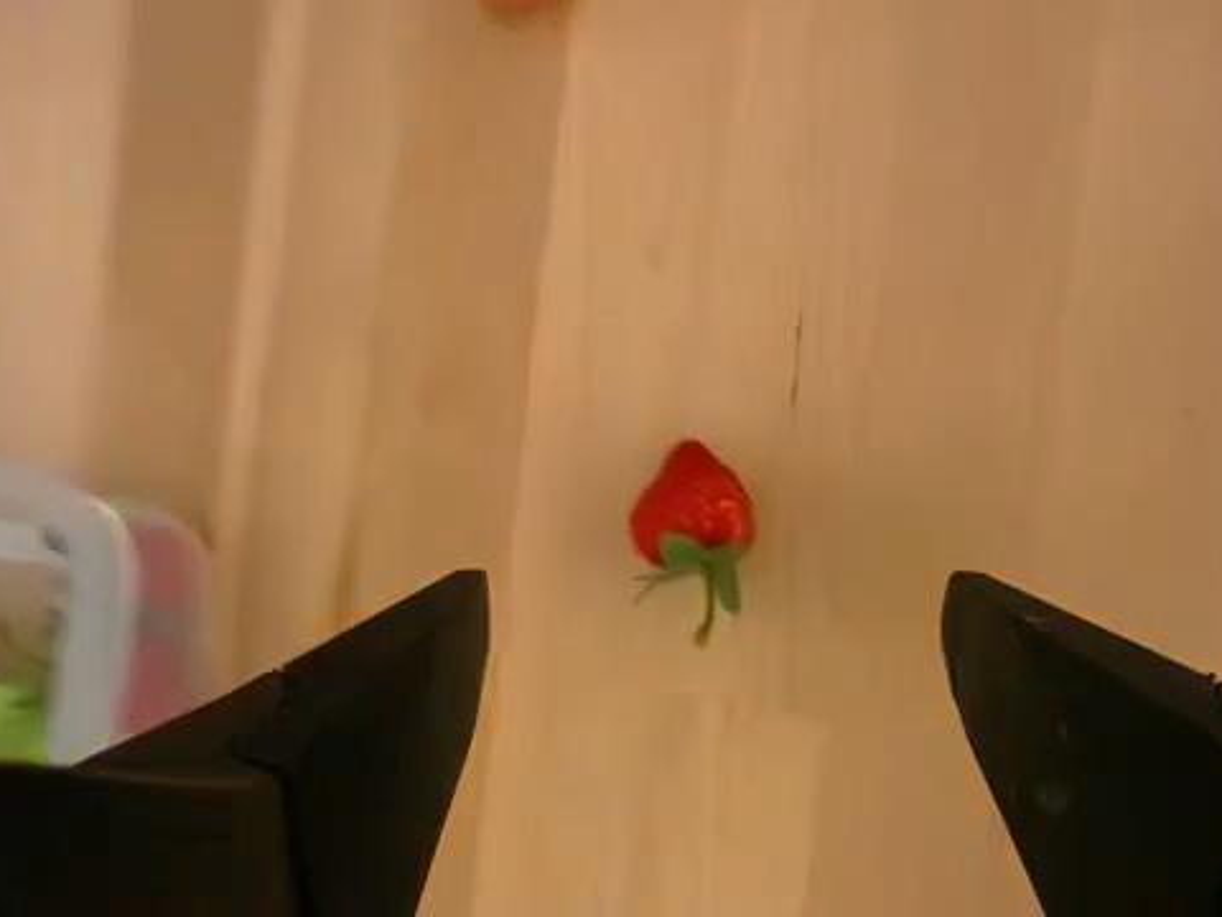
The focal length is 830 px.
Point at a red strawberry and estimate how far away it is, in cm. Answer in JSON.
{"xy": [691, 510], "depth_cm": 21.4}
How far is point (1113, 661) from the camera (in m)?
0.077
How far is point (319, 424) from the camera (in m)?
0.248
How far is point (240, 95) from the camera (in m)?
0.249
